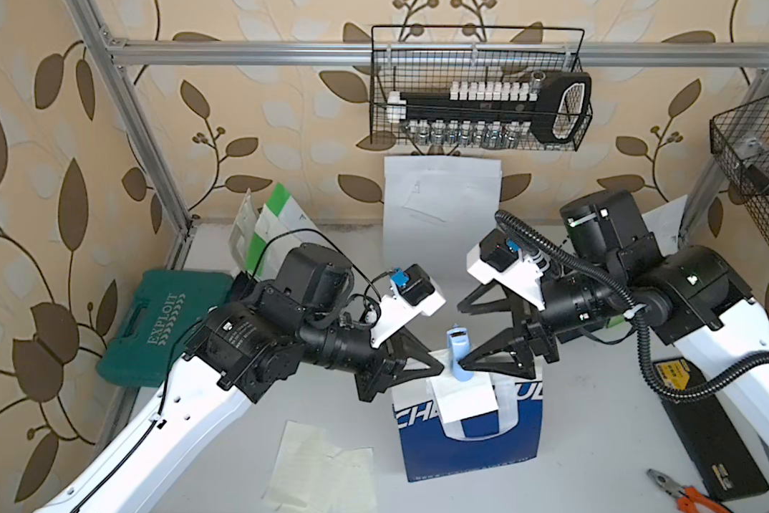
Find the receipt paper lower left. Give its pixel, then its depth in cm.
(348, 475), 87.0 cm
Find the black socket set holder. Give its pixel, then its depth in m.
(551, 108), 0.856 m
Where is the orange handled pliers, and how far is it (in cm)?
(683, 495), 82.7 cm
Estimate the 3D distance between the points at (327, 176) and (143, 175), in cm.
39.0
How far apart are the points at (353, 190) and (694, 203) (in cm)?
77.2
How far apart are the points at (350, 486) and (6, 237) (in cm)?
62.6
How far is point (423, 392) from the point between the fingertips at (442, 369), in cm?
4.1
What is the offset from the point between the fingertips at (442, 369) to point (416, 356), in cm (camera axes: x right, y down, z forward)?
-3.2, -2.2, -4.2
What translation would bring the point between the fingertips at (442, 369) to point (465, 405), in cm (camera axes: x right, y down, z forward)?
3.0, 5.0, 2.7
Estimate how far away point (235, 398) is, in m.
0.452
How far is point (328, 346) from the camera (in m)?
0.543
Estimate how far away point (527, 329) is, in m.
0.532
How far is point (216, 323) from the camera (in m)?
0.475
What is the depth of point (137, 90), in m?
1.018
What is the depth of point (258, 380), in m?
0.470
